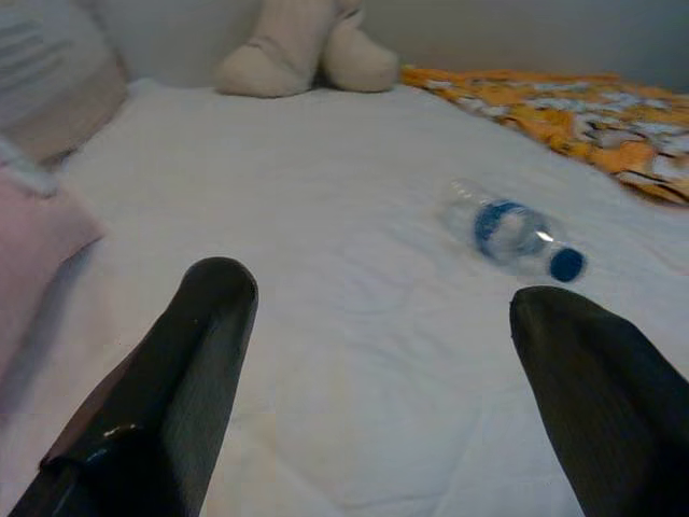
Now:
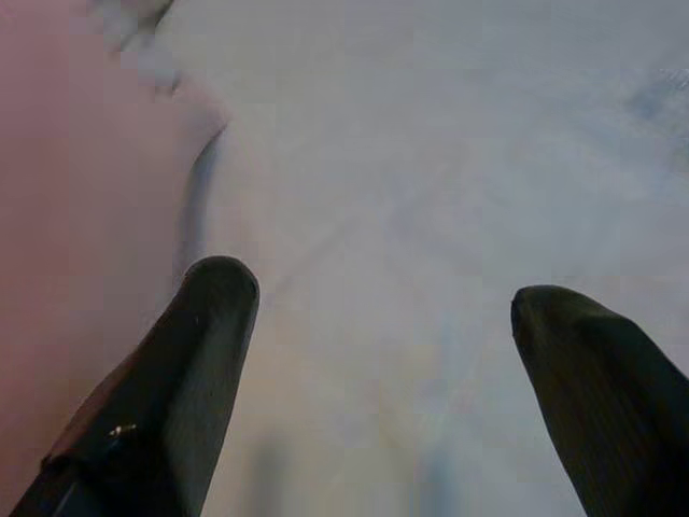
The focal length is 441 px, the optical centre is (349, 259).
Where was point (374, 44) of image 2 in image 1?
[242, 181]
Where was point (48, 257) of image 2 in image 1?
out of view
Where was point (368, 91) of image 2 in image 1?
[230, 213]
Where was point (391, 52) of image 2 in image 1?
[255, 186]
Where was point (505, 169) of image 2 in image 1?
[326, 262]
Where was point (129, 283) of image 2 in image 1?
out of view
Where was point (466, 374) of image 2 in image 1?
[267, 404]
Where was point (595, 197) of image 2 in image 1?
[391, 277]
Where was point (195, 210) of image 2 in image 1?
[63, 304]
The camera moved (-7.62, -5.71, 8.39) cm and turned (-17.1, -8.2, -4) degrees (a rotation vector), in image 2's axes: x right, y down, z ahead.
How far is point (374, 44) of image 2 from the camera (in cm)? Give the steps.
Match in image 1: (242, 181)
Lens distortion: small
With the camera's turn undone = (242, 181) rotated by (17.1, 8.2, 4) degrees = (311, 31)
Shift in x = 311 − 374 = -63 px
Pixels from centre = 311 − 349 = -38 px
Depth = (focal length × move right − pixels from centre × move ahead) ÷ shift = (441 × (-7.62) − (-38) × 8.39) ÷ (-63) = (-3360.42 − (-318.82)) ÷ (-63) = -3041.6 ÷ (-63) = 48.3 cm
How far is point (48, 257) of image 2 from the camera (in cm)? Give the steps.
Match in image 1: out of view, so can't triangulate
Estimated depth ≈ 13.0 cm
